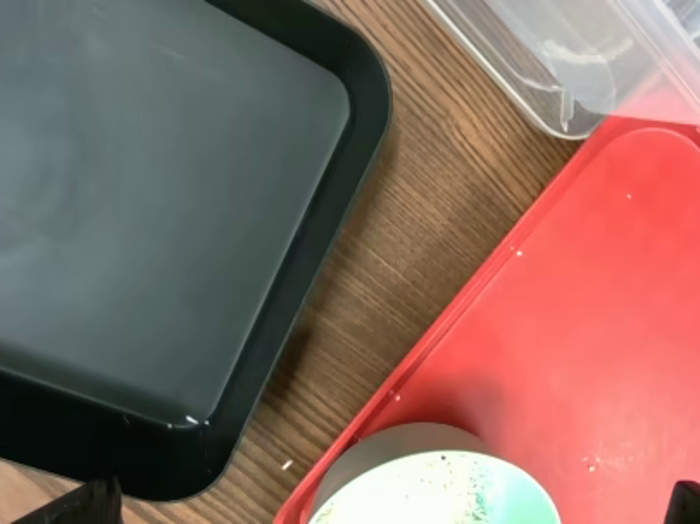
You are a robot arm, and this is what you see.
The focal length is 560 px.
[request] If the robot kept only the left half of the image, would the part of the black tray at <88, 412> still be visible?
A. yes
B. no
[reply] A. yes
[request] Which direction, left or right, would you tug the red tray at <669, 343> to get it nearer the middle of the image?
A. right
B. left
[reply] B. left
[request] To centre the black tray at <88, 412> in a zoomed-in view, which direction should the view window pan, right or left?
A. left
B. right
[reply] A. left
